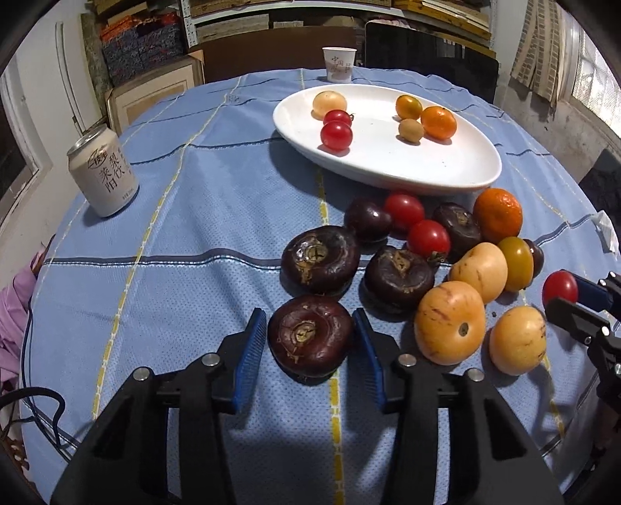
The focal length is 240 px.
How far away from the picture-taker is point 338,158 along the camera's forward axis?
155 millimetres

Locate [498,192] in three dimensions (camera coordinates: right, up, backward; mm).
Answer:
(148, 49, -136)

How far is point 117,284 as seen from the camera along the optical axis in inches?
5.69

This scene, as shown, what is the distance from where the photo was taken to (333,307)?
0.111 metres

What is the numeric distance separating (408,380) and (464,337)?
4.9 centimetres

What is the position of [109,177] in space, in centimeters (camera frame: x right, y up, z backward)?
(-19.5, 7.7, -16.5)

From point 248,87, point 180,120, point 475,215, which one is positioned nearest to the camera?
point 475,215

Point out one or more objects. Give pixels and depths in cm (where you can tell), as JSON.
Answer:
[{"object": "blue checked tablecloth", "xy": [194, 241], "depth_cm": 16.2}, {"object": "drink can", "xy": [104, 171]}, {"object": "dark purple water chestnut", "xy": [311, 339]}]

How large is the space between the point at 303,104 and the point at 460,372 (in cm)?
31.3

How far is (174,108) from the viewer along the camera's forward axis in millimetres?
382

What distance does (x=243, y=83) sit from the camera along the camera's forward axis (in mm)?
441

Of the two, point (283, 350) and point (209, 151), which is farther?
point (209, 151)

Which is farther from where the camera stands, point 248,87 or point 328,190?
point 248,87

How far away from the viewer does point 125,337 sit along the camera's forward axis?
0.119m

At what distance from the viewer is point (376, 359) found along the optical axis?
0.264 feet

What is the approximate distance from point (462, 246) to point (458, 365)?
0.078 meters

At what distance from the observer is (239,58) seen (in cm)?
89.0

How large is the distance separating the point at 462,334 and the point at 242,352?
0.326 feet
